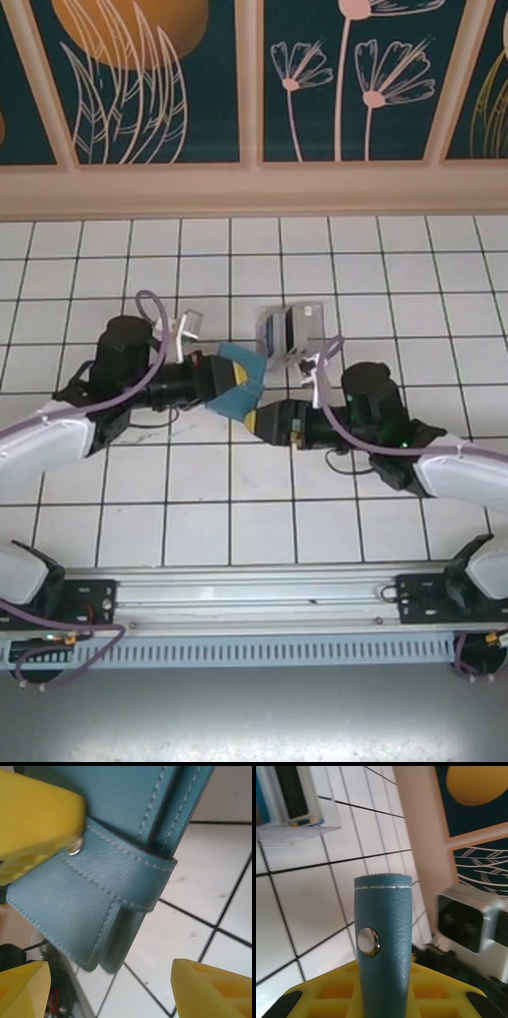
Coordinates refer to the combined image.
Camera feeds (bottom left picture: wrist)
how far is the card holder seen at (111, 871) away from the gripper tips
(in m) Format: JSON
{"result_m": 0.046}
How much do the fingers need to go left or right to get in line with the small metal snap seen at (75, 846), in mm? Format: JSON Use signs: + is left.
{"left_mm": 14}
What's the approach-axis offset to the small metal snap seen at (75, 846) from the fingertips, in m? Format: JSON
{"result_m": 0.013}
